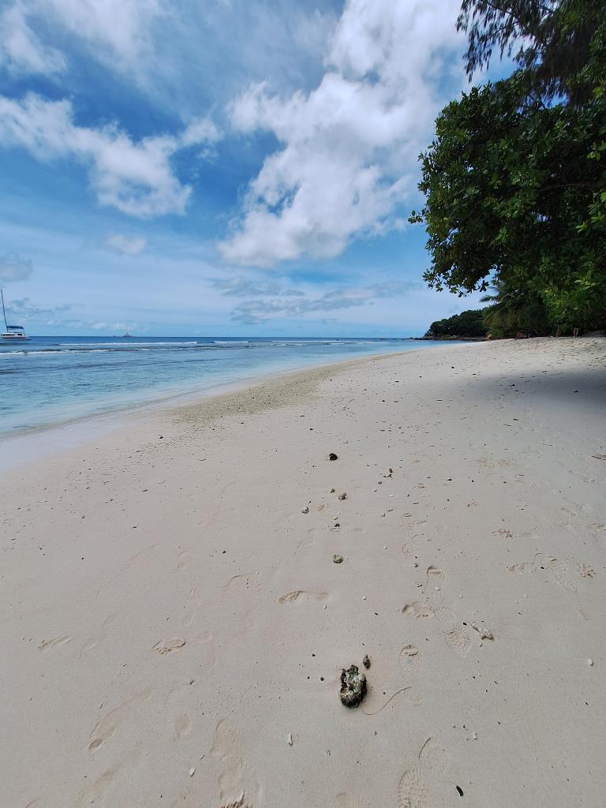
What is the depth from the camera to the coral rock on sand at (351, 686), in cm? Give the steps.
Opposite edges: (353, 664), (353, 708)
True size across the view: about 23.6 cm
Apparent size = 708 - 664 = 44 px
Focal length: about 340 px
Distance from the camera = focal length * true size / apparent size = 340 * 23.6 / 44 = 182.4 cm
